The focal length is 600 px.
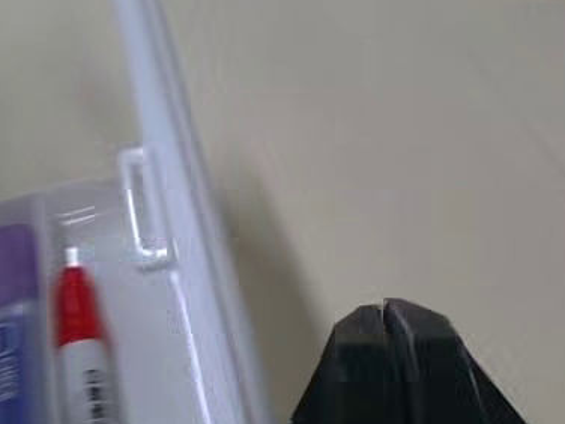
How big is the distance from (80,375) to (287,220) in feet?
0.331

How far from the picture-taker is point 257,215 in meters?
0.250

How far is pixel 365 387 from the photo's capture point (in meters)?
0.069

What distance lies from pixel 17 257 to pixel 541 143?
235 mm

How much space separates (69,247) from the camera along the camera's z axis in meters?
0.240

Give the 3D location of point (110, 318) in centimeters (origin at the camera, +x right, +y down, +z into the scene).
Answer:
(-6.4, 3.9, 22.1)

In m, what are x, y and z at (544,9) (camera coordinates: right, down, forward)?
(0.155, -0.119, 0.346)

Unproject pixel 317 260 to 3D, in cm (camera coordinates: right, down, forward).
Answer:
(1.4, 2.0, 23.6)

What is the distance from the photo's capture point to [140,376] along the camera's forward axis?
20.6 cm

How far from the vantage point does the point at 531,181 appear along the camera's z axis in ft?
0.861

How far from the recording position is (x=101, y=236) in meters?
0.243

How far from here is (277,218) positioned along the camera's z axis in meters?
0.249

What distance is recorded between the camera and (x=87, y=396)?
19.3cm

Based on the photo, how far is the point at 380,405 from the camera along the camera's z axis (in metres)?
0.068
